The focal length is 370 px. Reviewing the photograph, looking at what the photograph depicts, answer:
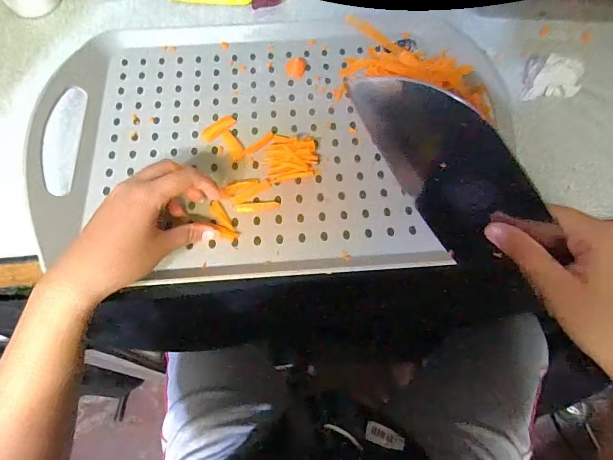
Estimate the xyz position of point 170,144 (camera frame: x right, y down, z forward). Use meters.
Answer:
(-0.143, -0.090, 0.387)

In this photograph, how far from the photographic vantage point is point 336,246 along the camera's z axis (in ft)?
1.132

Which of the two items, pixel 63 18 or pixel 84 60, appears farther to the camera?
pixel 63 18

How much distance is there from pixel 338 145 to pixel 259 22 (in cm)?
19.4

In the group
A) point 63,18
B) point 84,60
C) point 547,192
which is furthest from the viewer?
point 63,18

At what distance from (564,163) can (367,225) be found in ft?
0.710

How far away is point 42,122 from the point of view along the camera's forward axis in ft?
1.174

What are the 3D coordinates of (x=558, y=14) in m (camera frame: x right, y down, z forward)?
(0.295, -0.253, 0.433)

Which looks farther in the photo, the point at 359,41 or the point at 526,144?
the point at 359,41

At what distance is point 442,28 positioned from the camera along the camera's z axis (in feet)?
1.416

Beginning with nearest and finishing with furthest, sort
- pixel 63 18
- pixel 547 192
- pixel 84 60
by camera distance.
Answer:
pixel 547 192 < pixel 84 60 < pixel 63 18

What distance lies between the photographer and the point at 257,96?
0.409 m

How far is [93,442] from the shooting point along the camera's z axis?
0.927 m

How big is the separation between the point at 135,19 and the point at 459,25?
392 millimetres

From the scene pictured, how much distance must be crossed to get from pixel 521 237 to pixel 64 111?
0.453 m

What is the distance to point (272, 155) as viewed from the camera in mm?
375

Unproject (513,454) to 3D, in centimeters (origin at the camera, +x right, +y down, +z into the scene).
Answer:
(27.0, 29.2, 48.0)

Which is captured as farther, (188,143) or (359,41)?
(359,41)

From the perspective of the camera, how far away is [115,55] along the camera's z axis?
42.2 centimetres

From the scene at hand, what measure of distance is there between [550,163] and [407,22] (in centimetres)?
23.1

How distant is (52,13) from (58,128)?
17.6cm

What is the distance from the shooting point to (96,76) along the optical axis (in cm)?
40.6

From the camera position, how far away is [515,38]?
43.2cm
